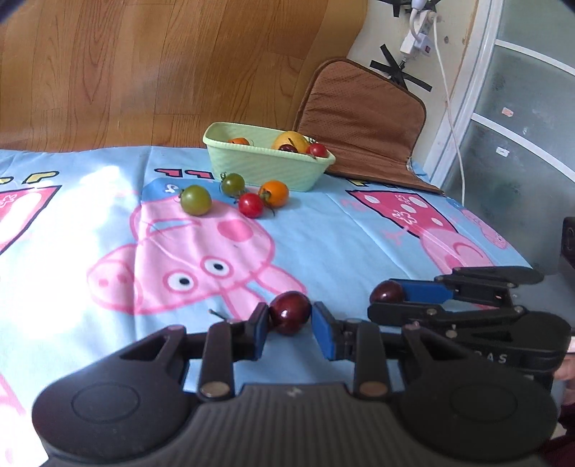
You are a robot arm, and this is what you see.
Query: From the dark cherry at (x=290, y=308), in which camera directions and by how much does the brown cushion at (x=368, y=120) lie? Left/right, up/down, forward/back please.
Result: right 17.4 centimeters, up 32.9 centimeters, forward 41.4 centimeters
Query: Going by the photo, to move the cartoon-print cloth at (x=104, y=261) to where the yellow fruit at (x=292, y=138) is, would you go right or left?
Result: right
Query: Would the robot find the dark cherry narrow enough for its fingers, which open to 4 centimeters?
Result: yep
